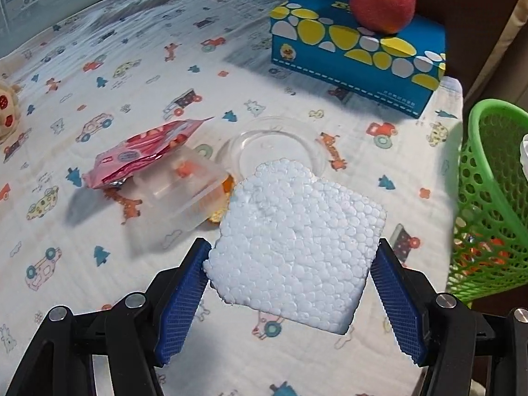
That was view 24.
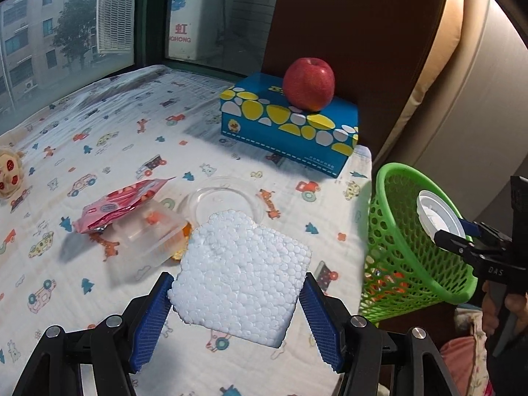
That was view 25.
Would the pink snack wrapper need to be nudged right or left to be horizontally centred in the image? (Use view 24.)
right

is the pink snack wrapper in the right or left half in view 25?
left

